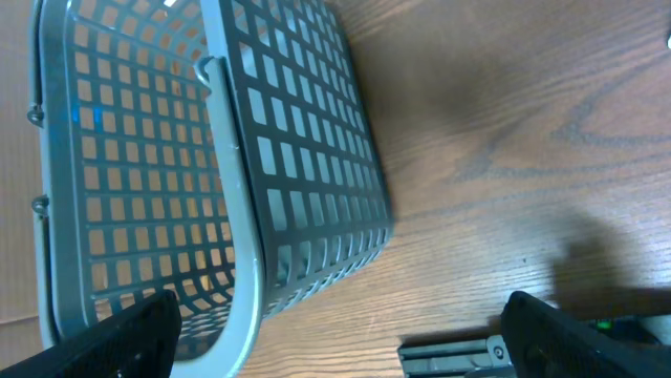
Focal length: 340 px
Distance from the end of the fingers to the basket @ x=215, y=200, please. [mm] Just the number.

370

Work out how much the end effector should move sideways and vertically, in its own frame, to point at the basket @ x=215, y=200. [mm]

left by 155, then down by 129

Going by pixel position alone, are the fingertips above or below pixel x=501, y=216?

below

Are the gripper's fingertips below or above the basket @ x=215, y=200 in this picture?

below

